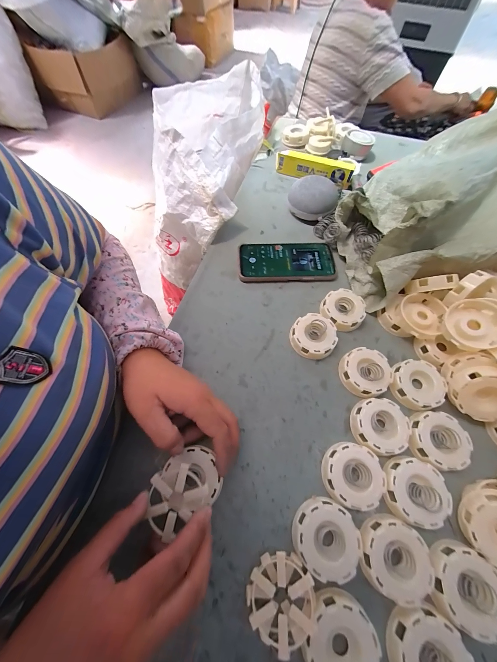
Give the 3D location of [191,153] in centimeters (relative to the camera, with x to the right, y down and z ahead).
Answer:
(-9.5, -29.6, 40.1)

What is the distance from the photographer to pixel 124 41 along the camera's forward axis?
1814 millimetres

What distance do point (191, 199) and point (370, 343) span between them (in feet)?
1.281

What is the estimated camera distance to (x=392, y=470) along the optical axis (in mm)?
274

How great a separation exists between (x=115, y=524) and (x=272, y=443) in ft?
0.563

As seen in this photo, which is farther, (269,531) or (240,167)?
(240,167)

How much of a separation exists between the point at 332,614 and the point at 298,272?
403 mm

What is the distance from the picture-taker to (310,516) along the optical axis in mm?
250

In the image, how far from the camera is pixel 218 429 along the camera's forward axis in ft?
0.839

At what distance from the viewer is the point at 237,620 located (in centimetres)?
22.7

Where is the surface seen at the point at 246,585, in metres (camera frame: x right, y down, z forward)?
(-0.002, 0.250, 0.236)

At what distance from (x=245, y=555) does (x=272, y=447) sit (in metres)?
0.106

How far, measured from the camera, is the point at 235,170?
22.08 inches

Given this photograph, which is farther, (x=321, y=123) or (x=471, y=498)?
(x=321, y=123)

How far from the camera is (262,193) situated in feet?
1.684

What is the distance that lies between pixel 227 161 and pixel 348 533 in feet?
2.219

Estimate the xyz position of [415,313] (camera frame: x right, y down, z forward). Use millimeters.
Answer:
(247, -26, 357)

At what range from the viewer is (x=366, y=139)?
21.27 inches

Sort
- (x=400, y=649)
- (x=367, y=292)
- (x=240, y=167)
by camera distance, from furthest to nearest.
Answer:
(x=240, y=167)
(x=367, y=292)
(x=400, y=649)

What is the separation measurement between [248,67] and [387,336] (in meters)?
0.681

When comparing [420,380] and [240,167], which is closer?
[420,380]

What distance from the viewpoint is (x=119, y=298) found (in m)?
0.304

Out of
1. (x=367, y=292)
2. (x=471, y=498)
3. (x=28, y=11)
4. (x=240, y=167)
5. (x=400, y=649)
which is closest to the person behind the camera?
(x=400, y=649)
